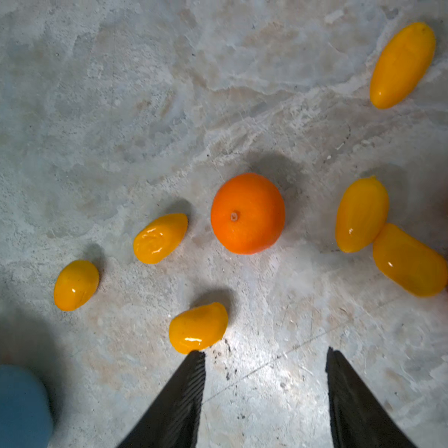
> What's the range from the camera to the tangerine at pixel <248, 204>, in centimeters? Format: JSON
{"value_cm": 13.1}
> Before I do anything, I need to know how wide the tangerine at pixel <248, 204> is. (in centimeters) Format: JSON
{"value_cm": 4.1}
